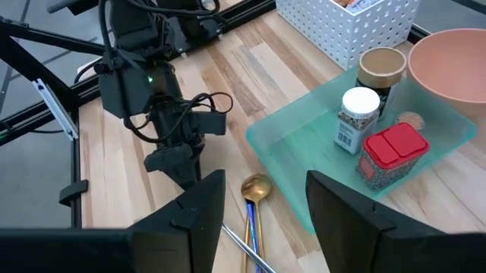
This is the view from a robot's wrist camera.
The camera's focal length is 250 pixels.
<question>In a horizontally flipped print of this photo, which half, left or right, should you tell a friend to check for the red container @ (396,147)?</question>
<answer>Left</answer>
<question>Laying a cloth over one half of the frame, right or left, which half leaves the white-lidded jar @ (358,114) covered?</question>
<answer>Right</answer>
